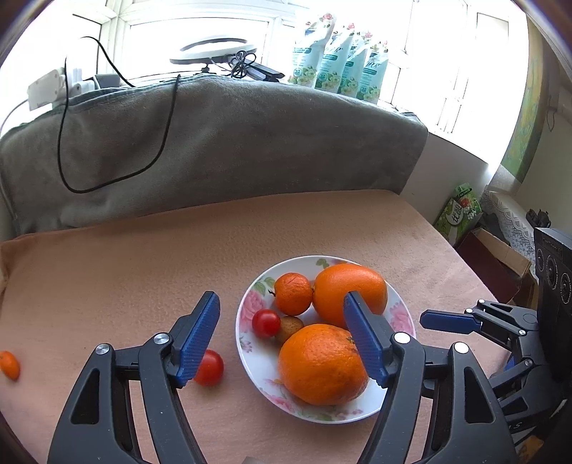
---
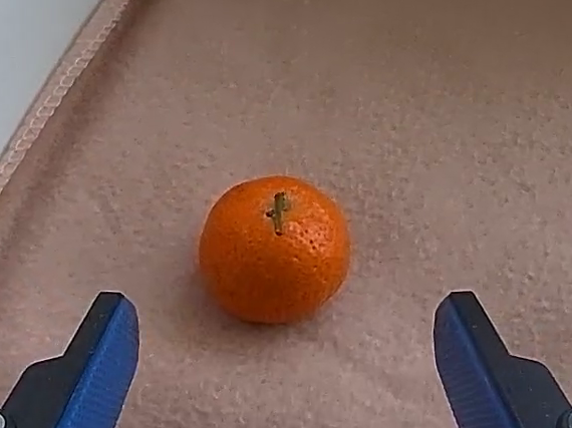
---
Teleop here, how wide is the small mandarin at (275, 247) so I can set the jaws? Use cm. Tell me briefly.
Something like 3.8 centimetres.

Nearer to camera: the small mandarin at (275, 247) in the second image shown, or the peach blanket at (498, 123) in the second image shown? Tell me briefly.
The small mandarin, it seems.

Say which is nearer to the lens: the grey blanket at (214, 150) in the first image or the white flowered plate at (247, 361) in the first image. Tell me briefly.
Going with the white flowered plate.

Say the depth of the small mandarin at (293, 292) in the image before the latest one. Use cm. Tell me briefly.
Its depth is about 19.0 centimetres.

